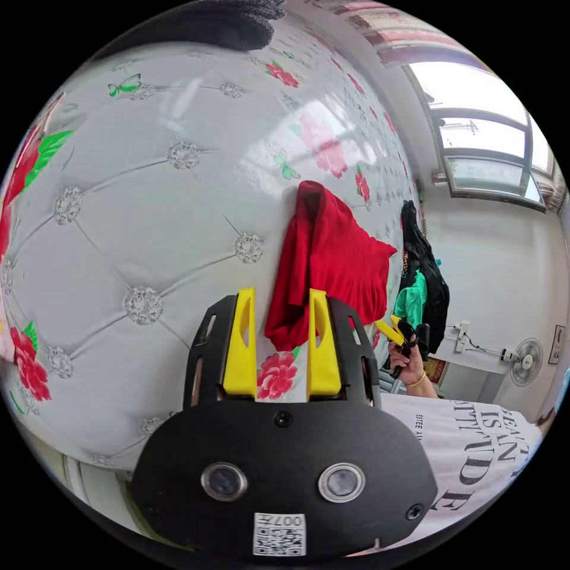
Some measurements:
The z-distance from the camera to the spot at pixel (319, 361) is 71 millimetres.
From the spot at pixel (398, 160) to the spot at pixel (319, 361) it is 1256 millimetres.
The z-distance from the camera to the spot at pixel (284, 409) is 48 millimetres.
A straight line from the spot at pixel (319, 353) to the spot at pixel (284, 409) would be 33 millimetres long.
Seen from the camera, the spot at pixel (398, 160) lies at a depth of 714 millimetres.
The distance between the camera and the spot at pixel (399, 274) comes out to 677 millimetres.
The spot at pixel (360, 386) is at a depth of 61 millimetres.
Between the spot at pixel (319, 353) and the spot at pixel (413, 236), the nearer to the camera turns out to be the spot at pixel (319, 353).
